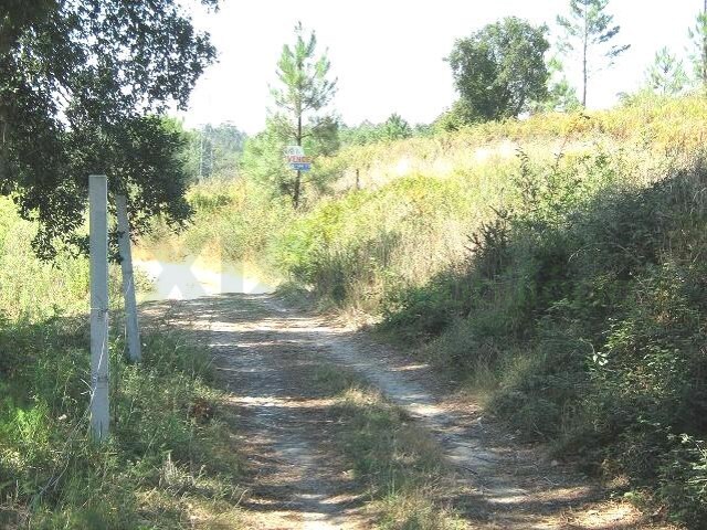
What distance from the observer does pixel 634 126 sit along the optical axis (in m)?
18.3

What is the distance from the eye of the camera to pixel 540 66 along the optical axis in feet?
182

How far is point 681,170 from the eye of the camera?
8.48 metres

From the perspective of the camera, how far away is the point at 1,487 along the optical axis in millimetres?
4453

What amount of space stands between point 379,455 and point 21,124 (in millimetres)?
5303

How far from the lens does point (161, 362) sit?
866 cm

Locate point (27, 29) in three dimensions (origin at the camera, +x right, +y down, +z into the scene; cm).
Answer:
(-325, -235, 749)

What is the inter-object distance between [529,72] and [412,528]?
52.9 meters

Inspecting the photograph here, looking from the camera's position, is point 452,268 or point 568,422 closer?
point 568,422

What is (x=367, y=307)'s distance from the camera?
1331cm

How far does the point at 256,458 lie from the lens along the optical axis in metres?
6.57

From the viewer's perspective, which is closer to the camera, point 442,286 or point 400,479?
point 400,479

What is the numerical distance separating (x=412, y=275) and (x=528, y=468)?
21.2ft

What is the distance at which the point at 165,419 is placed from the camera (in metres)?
6.40

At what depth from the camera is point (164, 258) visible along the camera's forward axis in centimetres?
2753

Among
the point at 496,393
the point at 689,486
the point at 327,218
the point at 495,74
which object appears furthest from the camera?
the point at 495,74

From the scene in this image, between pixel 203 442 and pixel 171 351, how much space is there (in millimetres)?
2953

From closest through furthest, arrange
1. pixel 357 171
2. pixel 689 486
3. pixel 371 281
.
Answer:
1. pixel 689 486
2. pixel 371 281
3. pixel 357 171

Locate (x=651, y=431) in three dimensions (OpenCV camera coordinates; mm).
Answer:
(2221, 1240, 5621)

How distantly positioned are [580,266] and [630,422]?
8.72 feet

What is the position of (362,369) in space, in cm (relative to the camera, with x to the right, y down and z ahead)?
(12, 137, 987)

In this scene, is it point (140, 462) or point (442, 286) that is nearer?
point (140, 462)

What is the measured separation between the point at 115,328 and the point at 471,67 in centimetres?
4770
